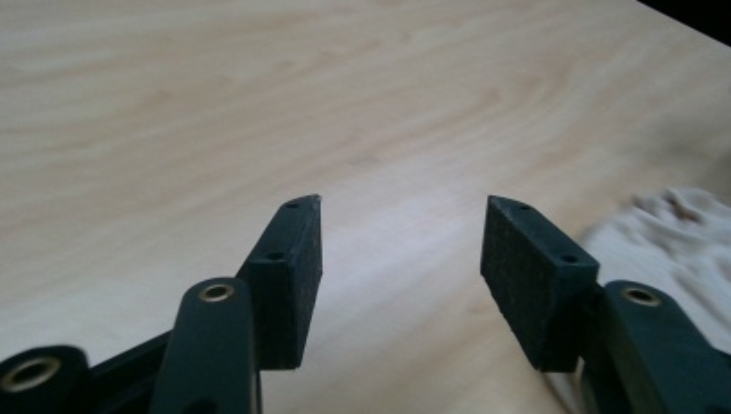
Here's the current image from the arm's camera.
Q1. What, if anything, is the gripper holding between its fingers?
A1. The gripper is not holding anything.

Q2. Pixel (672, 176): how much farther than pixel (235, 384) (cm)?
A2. 22.5 cm.

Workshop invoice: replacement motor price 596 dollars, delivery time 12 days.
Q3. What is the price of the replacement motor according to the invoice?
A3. The price of the replacement motor is 596 dollars.

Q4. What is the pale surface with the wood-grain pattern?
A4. A wooden or wood-effect tabletop

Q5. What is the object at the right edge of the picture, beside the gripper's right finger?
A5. It is a crumpled, whitish piece of fabric.

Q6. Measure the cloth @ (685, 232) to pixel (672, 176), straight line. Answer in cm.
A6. 7.0 cm.

